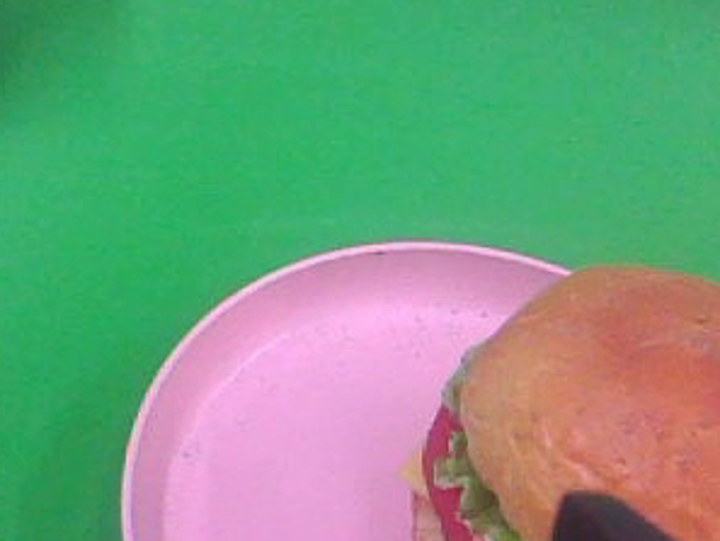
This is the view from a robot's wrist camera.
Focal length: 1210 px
In the actual world, the point at x=398, y=500 is how far from the burger at x=646, y=440, in inches? Reply in plain English. 4.3 inches
What's the distance from my viewpoint to the point at x=561, y=445, in inches? Reply in plain English. Its depth is about 12.8 inches.
i need the depth for the point at x=706, y=258
Give it in inches. Reply in plain English. 19.6 inches or so.
